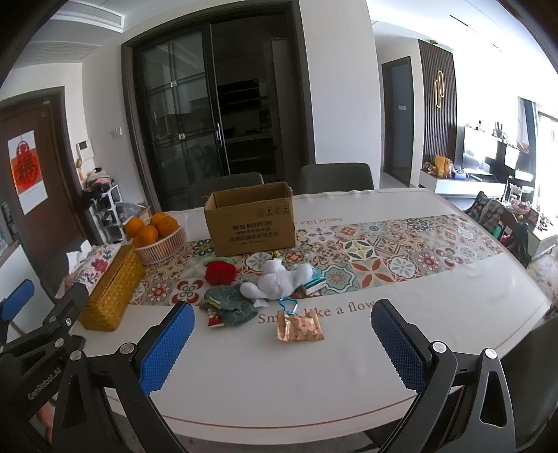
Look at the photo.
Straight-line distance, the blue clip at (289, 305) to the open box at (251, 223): 9.2 inches.
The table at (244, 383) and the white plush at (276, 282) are 8.3 inches apart.
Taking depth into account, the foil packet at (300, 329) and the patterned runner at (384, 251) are 13.7 inches apart.
